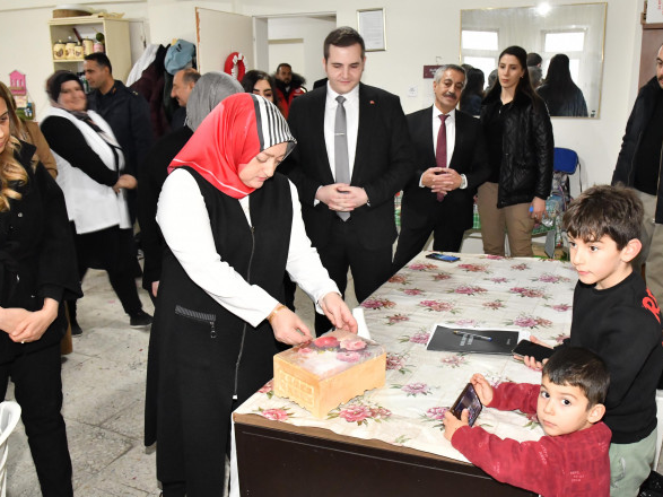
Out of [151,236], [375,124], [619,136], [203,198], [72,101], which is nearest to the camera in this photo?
[203,198]

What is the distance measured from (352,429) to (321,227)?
1.54 meters

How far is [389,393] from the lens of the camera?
162 cm

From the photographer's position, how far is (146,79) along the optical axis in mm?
5970

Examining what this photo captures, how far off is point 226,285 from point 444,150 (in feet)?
7.64

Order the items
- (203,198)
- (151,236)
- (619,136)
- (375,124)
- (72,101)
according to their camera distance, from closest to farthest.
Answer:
(203,198), (151,236), (375,124), (72,101), (619,136)

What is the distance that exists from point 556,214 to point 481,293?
8.79 ft

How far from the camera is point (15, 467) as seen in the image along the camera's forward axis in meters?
2.61

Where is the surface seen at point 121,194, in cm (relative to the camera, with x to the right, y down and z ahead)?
(-122, -31, 384)

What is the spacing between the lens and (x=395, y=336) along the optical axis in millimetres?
1989

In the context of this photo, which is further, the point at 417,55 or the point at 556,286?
the point at 417,55

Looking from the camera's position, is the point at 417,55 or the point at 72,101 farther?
the point at 417,55

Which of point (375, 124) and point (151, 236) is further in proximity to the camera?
point (375, 124)

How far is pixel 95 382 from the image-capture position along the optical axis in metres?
3.34

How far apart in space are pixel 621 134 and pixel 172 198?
420 centimetres

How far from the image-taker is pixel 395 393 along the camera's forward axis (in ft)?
5.29

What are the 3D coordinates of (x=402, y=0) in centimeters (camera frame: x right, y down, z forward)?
(60, -209, 549)

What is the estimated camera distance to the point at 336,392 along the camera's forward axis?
1519 millimetres

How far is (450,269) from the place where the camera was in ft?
9.05

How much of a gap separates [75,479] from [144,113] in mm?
2608

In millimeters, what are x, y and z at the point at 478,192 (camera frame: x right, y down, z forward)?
(925, -352, 4071)

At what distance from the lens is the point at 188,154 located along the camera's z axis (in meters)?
1.75

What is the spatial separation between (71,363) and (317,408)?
2526 millimetres
